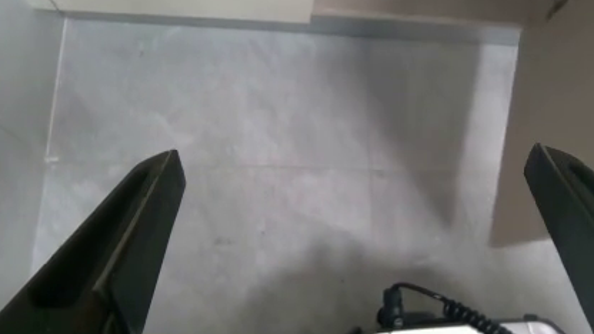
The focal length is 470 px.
I need to know if the point at (x=189, y=124) is closer than 58 centimetres to the camera. -> nope
What depth would a depth sensor at the camera report for the point at (x=343, y=270)? -> 77.5 centimetres
If I'm looking through this camera, how far away is the point at (x=233, y=47)? -> 86.2 centimetres
Estimate the distance from the camera to the point at (x=30, y=246). -> 74.7 centimetres
Find the distance between the point at (x=297, y=10) and the camera. -> 72.3 centimetres
distance the point at (x=99, y=76) and the point at (x=233, y=47) -> 23.6 centimetres
